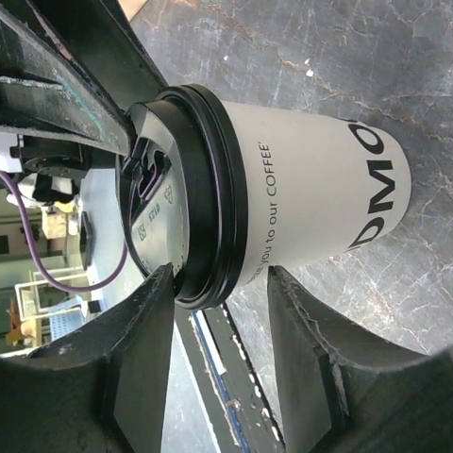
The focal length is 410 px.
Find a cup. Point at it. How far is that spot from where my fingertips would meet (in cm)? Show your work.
Where the fingertips would meet: pixel (222, 274), depth ≈ 15.0 cm
Cup: pixel (260, 188), depth ≈ 13.2 cm
Ahead = object depth - fingertip depth = 13.2 - 15.0 = -1.8 cm
Right of the fingertips ≈ 1.2 cm
Down from the fingertips ≈ -3.0 cm
Total distance = √(ahead² + right² + down²) = √((-1.8)² + 1.2² + (-3.0)²) = 3.7 cm
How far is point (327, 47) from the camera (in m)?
0.234
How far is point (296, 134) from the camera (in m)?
0.149
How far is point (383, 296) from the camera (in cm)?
21.4
